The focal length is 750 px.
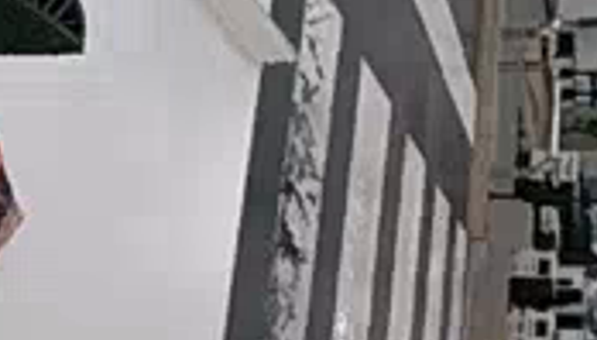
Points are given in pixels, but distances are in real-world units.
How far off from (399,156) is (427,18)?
1.154 metres

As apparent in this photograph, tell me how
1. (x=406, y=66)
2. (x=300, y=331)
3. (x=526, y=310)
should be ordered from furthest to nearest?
(x=526, y=310)
(x=406, y=66)
(x=300, y=331)

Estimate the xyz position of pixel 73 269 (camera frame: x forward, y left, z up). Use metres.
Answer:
(0.515, 0.152, -0.069)

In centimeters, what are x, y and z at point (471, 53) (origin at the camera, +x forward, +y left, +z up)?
(690.4, -160.7, 106.9)

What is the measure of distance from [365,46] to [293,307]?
1.470 meters

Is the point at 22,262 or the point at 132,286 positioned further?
the point at 132,286

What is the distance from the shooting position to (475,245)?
673.8 cm

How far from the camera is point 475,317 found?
22.568 feet

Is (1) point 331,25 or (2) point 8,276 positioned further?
(1) point 331,25

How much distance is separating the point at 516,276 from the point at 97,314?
29.934 feet

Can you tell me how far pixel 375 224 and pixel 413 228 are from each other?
835mm

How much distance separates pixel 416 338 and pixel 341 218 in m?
1.798

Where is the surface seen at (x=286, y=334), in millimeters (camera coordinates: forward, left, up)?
(2778, 43, -623)

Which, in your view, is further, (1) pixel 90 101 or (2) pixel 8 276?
(1) pixel 90 101

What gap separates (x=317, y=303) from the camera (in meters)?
3.088

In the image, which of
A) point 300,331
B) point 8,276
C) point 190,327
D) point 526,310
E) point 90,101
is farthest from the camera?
point 526,310

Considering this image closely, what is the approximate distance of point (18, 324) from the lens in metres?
0.465

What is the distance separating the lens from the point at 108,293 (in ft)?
1.798

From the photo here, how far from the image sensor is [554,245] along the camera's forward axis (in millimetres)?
9101

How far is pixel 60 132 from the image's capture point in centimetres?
50.9

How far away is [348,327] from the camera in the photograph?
11.403 feet

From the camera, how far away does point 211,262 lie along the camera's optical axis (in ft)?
2.260

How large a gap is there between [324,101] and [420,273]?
81.60 inches
